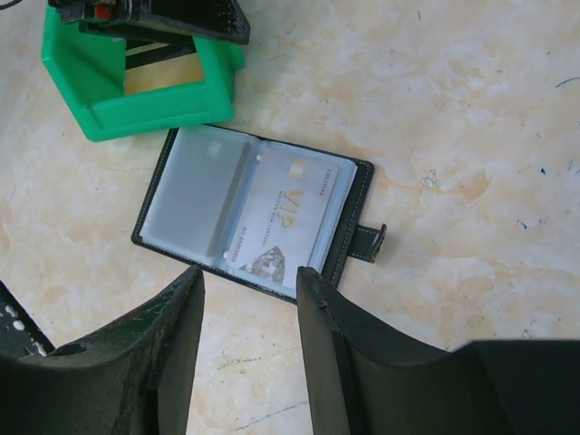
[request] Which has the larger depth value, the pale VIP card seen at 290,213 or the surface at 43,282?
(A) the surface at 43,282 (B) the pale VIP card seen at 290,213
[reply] A
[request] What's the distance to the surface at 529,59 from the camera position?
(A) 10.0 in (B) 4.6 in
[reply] A
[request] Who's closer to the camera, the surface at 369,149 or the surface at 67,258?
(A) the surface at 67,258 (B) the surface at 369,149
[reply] B
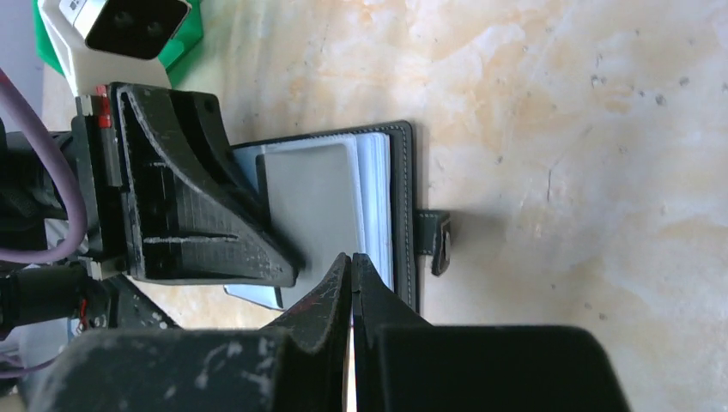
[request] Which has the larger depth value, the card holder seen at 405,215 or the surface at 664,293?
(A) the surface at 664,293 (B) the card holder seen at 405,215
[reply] B
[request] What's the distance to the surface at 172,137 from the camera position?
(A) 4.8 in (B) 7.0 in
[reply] B
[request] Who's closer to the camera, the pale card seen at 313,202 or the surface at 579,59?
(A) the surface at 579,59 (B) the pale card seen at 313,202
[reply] A
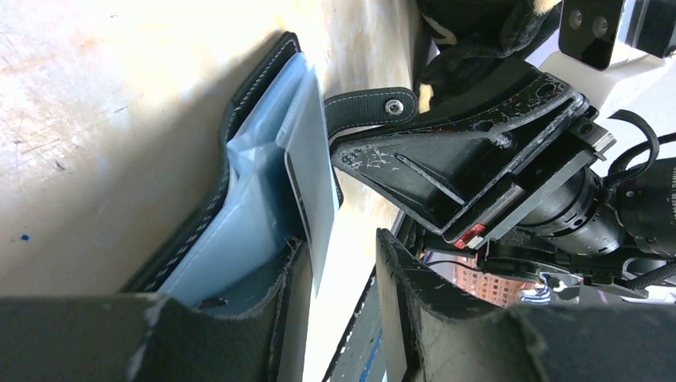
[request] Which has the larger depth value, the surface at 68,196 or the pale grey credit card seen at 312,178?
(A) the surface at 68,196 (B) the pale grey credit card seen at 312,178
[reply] B
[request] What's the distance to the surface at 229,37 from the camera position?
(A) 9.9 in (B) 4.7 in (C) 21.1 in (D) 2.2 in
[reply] B
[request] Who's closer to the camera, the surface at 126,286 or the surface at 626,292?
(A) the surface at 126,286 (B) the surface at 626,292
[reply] A
